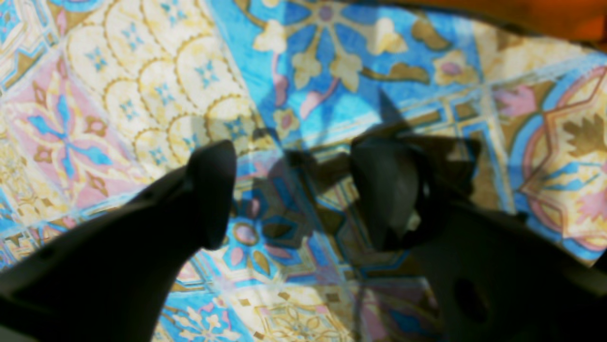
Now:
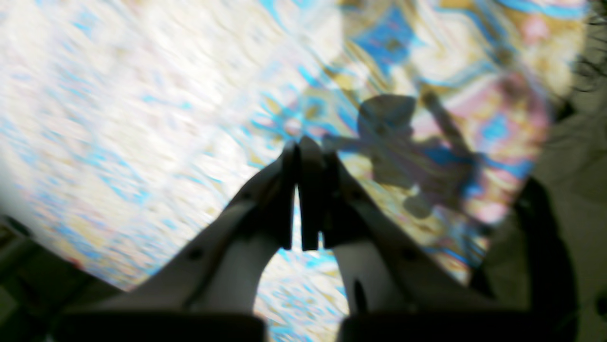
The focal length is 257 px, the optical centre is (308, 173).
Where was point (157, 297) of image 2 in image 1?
on the gripper
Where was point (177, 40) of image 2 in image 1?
[101, 69]
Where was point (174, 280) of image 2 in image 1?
on the gripper
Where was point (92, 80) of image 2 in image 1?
out of view
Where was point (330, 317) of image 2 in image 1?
out of view
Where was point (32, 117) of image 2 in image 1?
out of view
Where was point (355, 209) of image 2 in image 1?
on the gripper
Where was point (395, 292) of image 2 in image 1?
on the gripper
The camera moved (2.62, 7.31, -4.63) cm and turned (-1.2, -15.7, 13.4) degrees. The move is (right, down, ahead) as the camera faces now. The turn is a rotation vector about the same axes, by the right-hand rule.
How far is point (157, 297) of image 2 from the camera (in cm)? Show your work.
Match in image 1: it moves with the camera, so can't triangulate
Depth by eye: about 4.9 cm
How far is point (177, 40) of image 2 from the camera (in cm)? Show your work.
Match in image 1: (101, 69)
Lens distortion: small
With the camera's turn undone = (101, 69) rotated by (1.2, 15.7, -13.4) degrees = (182, 116)
Disparity in y = 116 - 40 = 76 px
Pixels from centre = 116 - 173 = -57 px
Depth = (focal length * move down - pixels from centre * move ahead) / disparity = (257 * 7.31 - (-57) * (-4.63)) / 76 = (1878.67 - 263.91) / 76 = 1614.76 / 76 = 21.2 cm
